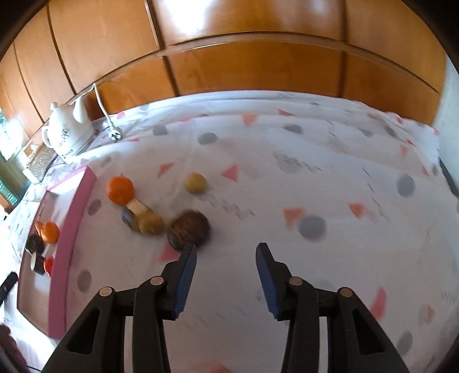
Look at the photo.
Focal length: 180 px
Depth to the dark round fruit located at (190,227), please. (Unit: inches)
6.4 in.
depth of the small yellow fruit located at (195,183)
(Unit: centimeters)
20.5 cm.
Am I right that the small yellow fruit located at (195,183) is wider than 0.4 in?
Yes.
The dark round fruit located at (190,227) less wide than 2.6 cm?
No.
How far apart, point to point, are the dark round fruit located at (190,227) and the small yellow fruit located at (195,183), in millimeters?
62 mm.
